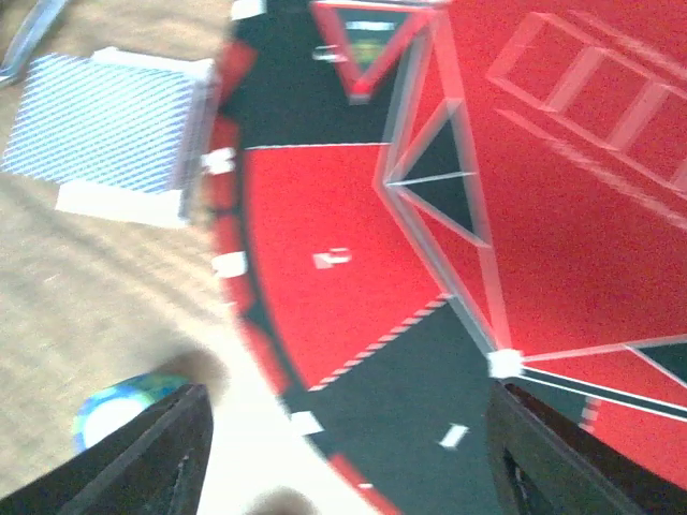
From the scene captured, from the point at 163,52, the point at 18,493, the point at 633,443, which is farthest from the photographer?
the point at 163,52

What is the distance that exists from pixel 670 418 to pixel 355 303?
16.3cm

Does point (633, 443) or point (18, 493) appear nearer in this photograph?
point (18, 493)

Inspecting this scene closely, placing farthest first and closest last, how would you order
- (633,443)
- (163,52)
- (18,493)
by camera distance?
(163,52) → (633,443) → (18,493)

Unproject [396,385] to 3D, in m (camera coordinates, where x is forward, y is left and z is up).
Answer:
(0.217, -0.029, -0.066)

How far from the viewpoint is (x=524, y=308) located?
21.4 centimetres

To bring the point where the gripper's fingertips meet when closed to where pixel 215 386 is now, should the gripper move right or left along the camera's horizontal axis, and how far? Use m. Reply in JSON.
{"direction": "left", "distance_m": 0.071}

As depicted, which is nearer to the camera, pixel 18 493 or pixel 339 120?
pixel 18 493

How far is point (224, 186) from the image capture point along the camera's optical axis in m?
0.237

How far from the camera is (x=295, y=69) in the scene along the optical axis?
9.39 inches

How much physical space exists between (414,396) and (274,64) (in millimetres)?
200

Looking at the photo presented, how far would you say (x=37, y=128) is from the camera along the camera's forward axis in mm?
209

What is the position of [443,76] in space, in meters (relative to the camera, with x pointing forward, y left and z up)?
(0.229, -0.056, 0.099)

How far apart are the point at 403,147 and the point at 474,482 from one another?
0.177m

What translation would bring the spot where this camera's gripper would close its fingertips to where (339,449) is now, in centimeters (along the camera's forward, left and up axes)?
(12.2, 0.2, -6.5)

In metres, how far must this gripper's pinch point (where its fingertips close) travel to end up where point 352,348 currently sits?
0.126

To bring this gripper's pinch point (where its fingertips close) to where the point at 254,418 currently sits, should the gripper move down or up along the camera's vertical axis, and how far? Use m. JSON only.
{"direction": "down", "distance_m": 0.053}

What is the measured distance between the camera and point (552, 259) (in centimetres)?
21.4

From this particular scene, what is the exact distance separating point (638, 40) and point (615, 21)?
1.5 cm

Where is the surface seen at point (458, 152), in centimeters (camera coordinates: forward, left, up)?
(22.4, -6.3, 5.6)

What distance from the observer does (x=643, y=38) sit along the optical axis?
0.220m

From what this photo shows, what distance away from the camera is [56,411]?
23.7 cm

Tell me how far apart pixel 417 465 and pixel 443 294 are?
8.8 centimetres

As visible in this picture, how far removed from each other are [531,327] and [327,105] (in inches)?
6.36

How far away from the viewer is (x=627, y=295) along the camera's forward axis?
20.9 cm

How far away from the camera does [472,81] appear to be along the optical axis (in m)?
0.227
